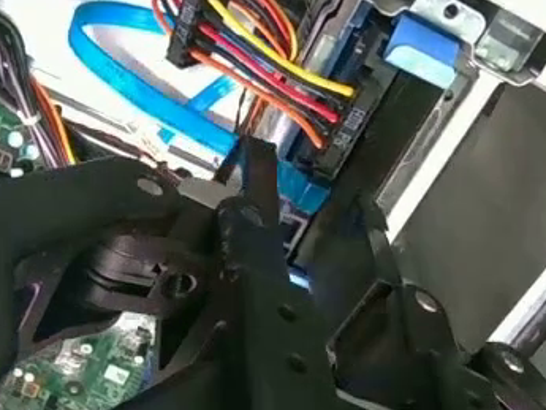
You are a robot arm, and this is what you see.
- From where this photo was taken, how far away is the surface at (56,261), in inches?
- ~3.7in
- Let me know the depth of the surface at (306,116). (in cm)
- ~15.9cm
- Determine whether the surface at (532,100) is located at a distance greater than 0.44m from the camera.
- no
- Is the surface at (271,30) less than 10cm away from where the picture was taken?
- no
